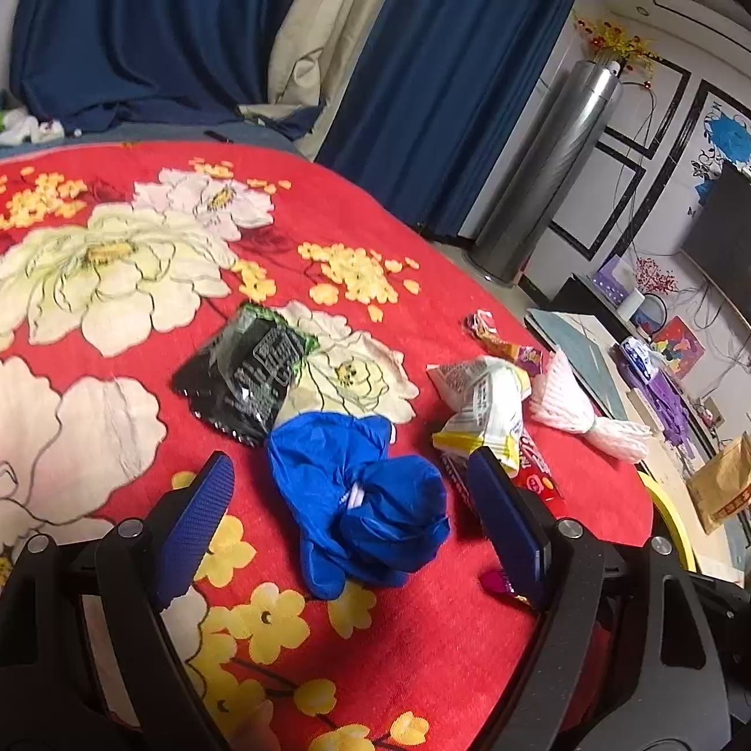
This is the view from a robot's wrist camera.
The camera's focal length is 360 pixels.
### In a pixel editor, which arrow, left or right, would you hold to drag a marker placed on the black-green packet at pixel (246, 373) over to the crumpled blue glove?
Right.

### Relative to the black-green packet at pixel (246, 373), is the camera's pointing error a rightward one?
Yes.

